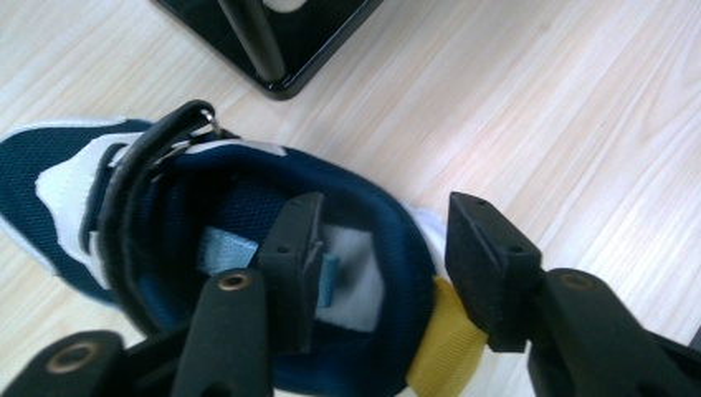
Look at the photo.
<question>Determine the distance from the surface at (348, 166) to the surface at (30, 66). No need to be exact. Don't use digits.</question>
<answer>Twenty centimetres</answer>
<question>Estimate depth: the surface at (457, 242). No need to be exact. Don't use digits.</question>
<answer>Ten centimetres</answer>
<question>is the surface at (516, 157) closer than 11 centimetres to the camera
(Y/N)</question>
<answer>N</answer>
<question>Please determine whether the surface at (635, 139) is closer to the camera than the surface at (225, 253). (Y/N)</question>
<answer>N</answer>
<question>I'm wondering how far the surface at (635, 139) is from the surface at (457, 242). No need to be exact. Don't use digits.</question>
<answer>Seventeen centimetres</answer>
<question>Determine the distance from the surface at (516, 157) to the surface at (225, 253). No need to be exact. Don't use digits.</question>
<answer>Sixteen centimetres</answer>
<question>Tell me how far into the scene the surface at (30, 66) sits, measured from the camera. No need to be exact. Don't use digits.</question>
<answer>Twenty-one centimetres</answer>
